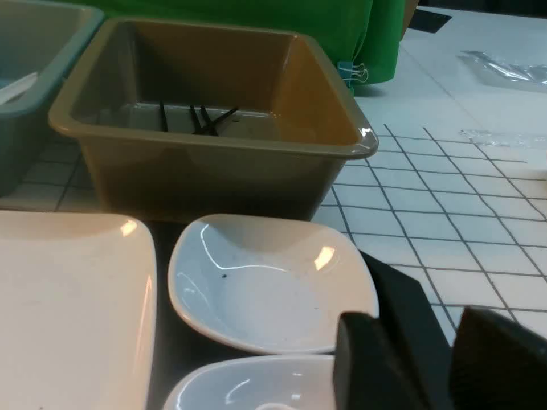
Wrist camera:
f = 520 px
Q1. The dish at (267,274) less wide than 20 cm?
A1. yes

